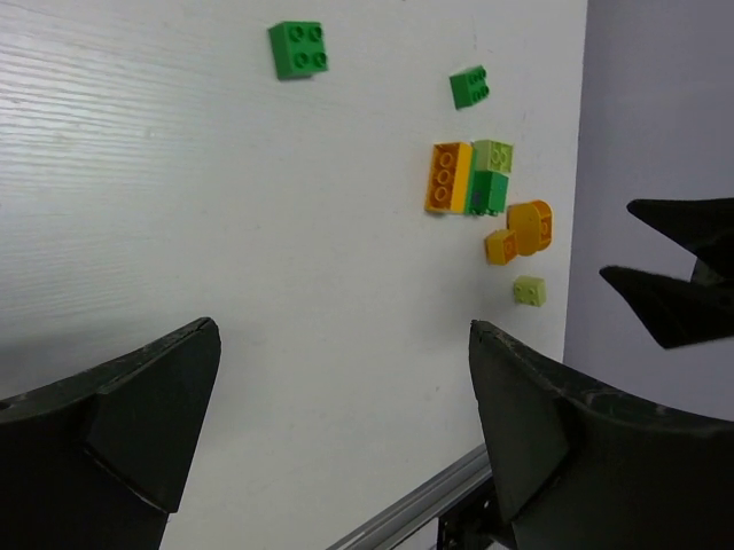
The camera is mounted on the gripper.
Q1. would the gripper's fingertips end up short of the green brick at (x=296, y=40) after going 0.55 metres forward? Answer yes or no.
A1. no

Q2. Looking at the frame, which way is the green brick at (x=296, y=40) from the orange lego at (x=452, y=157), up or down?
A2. up

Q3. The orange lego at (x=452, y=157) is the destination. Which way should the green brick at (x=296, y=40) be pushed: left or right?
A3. right

